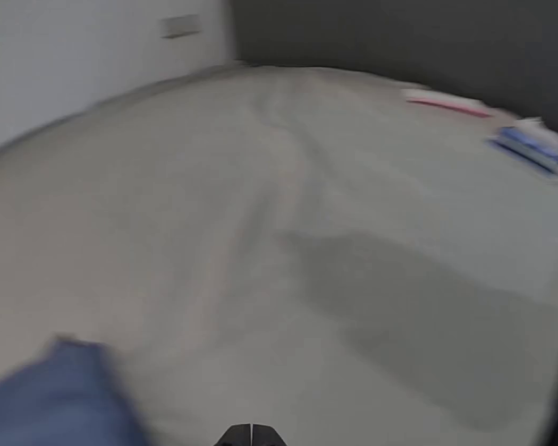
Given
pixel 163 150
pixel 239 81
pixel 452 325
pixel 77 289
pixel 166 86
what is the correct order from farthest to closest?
pixel 166 86 > pixel 239 81 > pixel 163 150 > pixel 77 289 > pixel 452 325

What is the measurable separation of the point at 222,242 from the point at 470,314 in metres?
0.207

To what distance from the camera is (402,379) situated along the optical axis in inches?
5.94

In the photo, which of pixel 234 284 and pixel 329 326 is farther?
pixel 234 284

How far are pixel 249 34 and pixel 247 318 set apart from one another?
146.8 cm

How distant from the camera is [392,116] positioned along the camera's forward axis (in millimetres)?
559

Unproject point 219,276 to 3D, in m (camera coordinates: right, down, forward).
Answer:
(-0.045, 0.040, 0.223)

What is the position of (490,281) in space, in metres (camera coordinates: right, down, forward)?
(0.178, 0.038, 0.212)

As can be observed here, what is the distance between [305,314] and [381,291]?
60 mm

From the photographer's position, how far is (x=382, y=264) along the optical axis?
0.228m

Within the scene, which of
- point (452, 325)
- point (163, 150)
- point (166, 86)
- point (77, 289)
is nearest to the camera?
point (452, 325)

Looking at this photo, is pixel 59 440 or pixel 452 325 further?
pixel 452 325

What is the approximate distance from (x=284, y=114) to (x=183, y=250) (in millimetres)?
389

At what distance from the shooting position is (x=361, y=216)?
0.922 ft

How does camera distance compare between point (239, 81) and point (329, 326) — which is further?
point (239, 81)

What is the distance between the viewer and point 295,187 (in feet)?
1.069

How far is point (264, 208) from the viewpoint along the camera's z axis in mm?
295

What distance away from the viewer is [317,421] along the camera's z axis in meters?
0.133

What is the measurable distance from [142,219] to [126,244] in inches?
1.59

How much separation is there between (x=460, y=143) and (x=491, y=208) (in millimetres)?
213

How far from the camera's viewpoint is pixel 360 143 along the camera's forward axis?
1.409 ft

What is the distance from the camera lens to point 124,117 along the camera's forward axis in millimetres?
707

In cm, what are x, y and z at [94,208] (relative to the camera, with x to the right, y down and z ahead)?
(-22.2, -2.8, 32.8)
